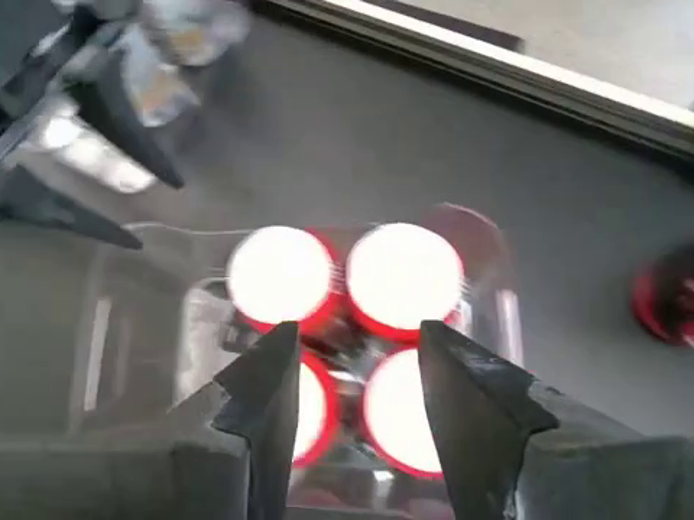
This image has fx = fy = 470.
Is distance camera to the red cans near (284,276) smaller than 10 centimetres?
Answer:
No.
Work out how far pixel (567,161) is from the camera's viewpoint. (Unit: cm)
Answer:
38.4 centimetres.
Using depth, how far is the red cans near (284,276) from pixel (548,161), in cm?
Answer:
24.8 centimetres.
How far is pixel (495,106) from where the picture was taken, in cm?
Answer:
40.7 centimetres.
